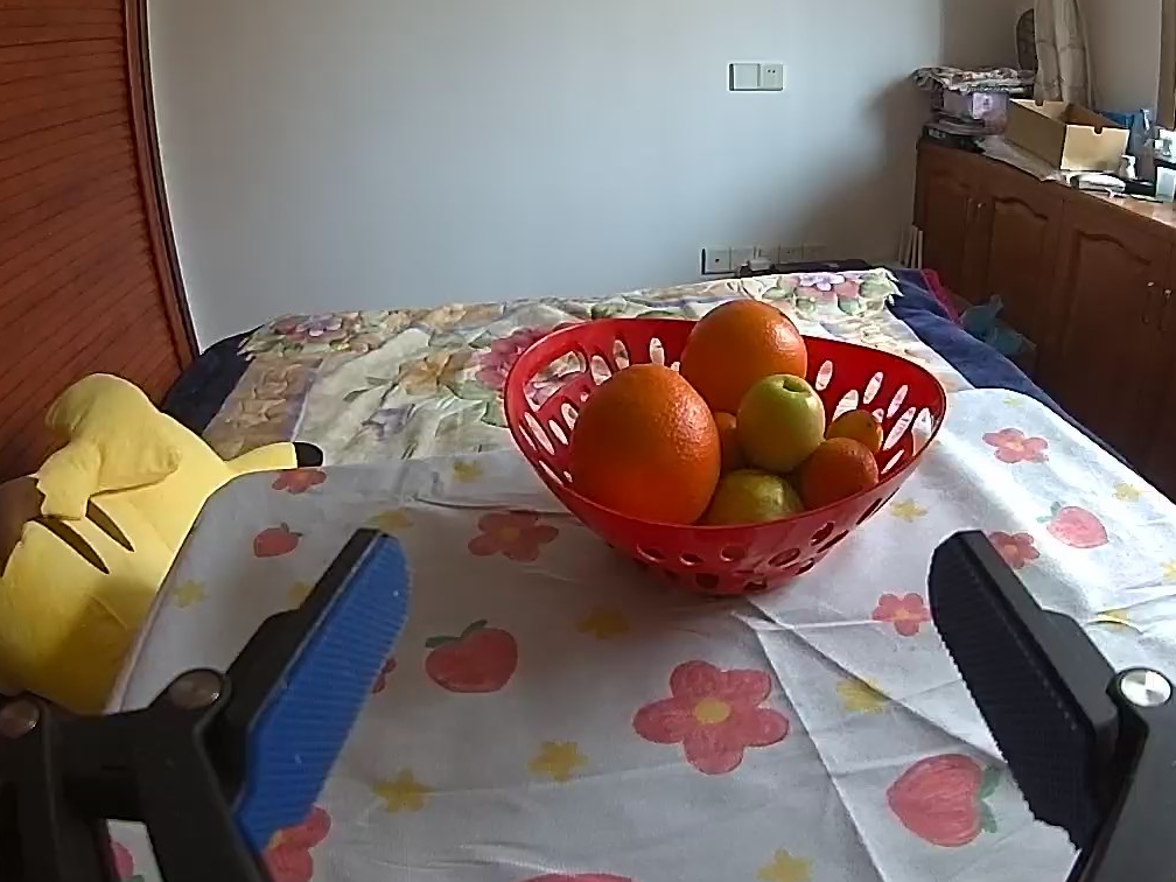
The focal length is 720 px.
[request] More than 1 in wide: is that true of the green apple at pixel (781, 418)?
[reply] yes
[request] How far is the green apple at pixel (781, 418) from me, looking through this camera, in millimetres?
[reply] 374
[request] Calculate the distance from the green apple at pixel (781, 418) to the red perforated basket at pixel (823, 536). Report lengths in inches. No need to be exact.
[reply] 3
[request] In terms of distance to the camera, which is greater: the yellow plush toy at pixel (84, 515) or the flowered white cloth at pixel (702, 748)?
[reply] yellow plush toy
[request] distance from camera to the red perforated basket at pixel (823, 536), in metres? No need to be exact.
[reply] 0.32
